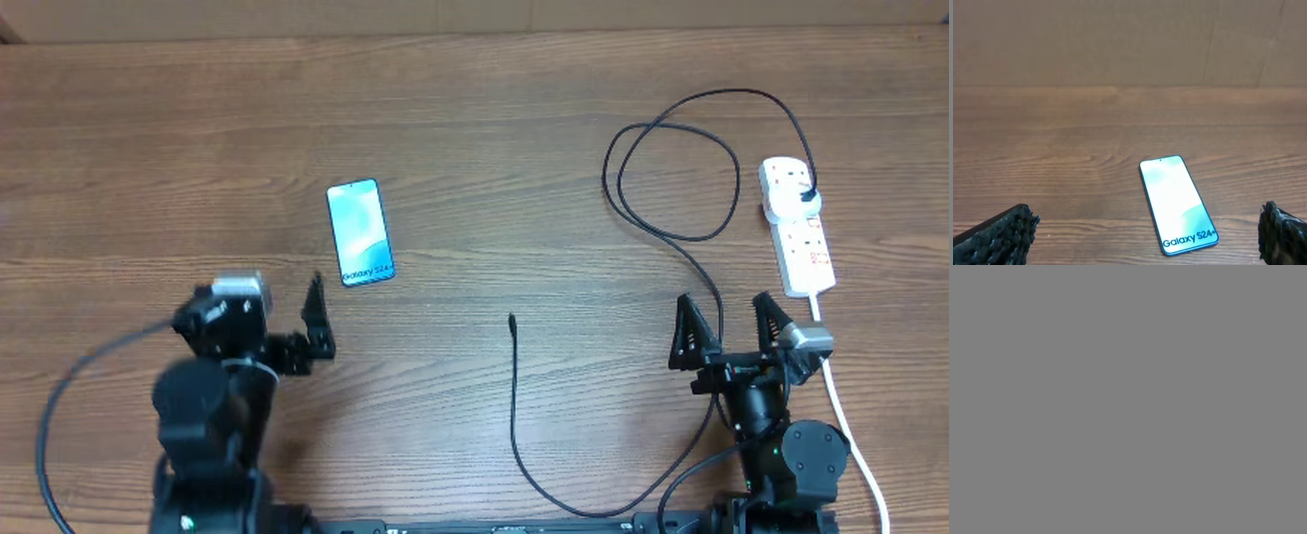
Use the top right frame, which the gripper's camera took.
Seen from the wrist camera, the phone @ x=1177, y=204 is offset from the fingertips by 3.9 cm right.
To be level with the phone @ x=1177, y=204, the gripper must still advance 19.0 cm.
